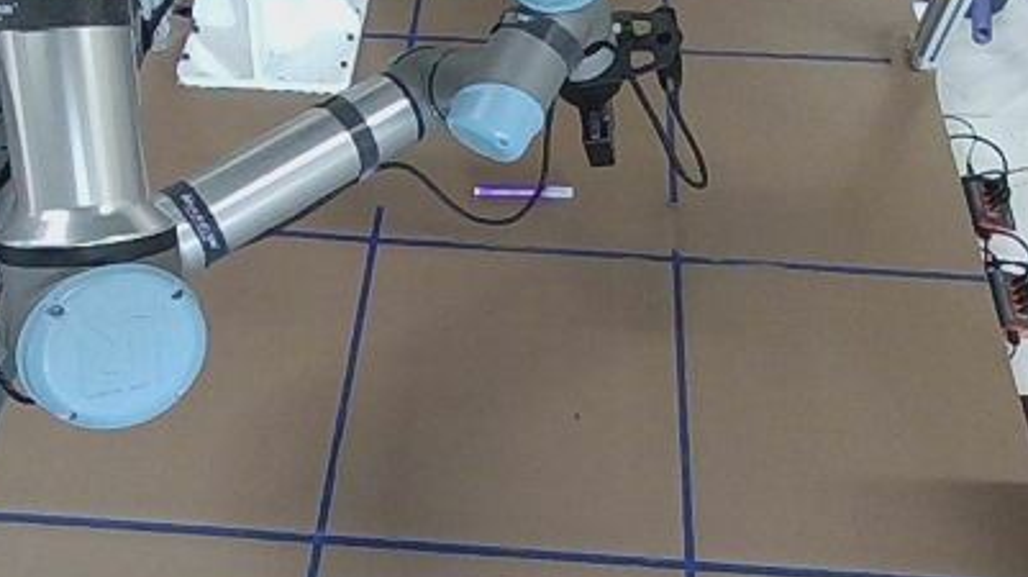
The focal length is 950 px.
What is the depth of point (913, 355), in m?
1.16
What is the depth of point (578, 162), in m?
1.34
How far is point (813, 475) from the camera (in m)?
1.06
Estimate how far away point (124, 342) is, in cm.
61.7
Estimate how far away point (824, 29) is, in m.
1.50
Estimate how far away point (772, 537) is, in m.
1.03
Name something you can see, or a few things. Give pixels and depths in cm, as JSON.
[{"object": "orange black connector strip", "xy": [1019, 291], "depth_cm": 128.0}]
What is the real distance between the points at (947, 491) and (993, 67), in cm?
85.9
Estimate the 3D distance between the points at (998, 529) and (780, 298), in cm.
35.4
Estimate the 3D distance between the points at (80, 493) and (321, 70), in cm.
68.6
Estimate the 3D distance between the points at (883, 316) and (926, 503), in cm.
24.5
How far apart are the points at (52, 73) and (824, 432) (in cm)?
88.2
